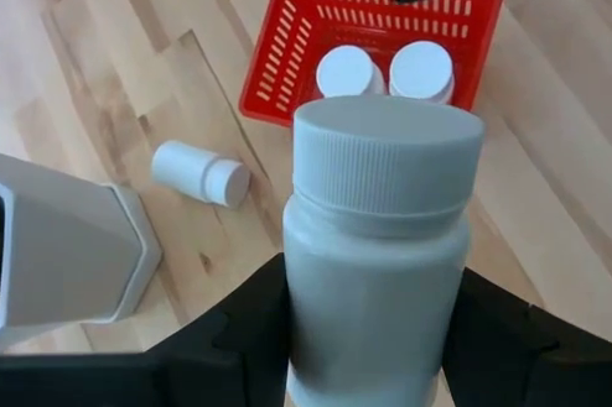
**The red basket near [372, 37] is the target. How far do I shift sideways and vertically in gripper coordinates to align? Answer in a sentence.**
To center the red basket near [372, 37] on the tool axis, the gripper moves 2.7 cm right and 7.0 cm up.

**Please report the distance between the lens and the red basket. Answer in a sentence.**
The depth of the red basket is 31.7 cm.

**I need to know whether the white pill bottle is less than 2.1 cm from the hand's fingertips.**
No

